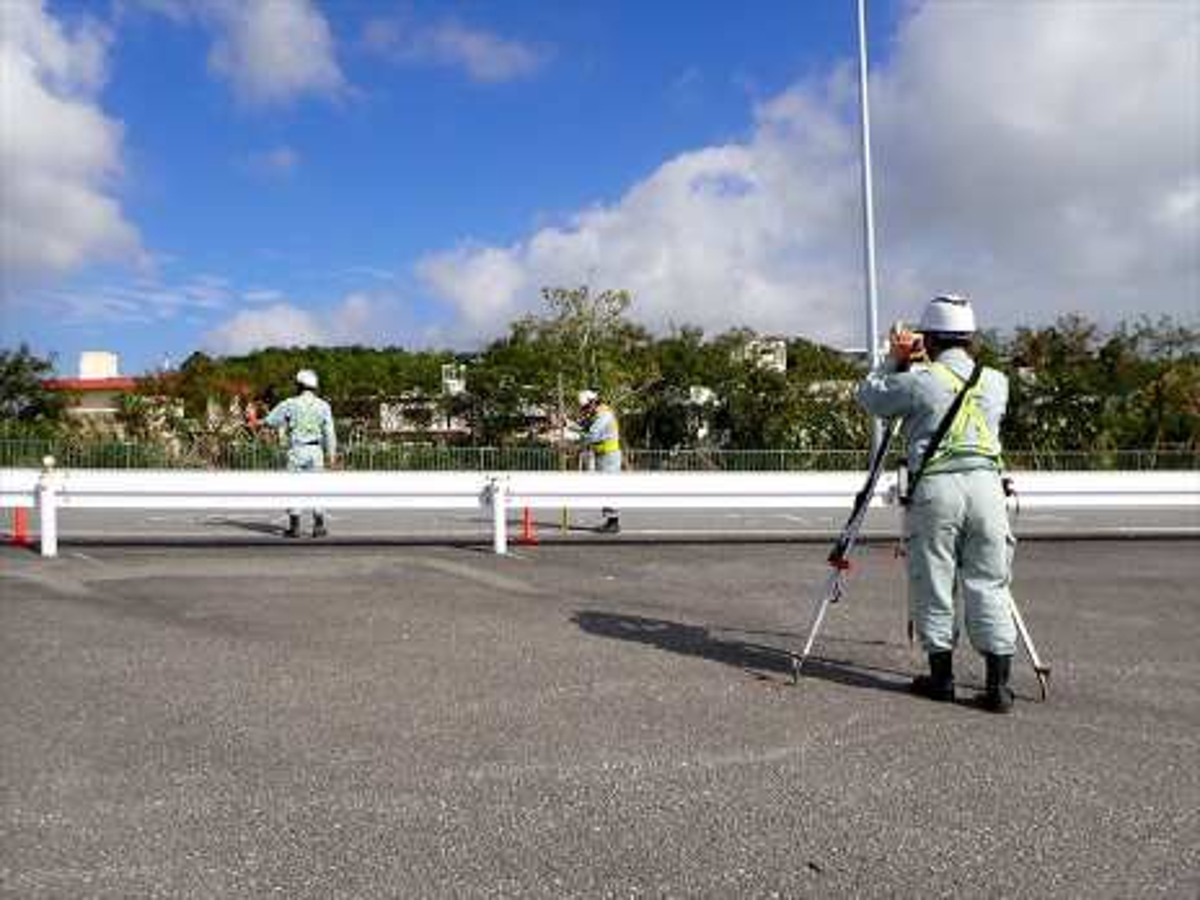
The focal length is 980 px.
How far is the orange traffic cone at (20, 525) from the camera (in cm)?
1065.6
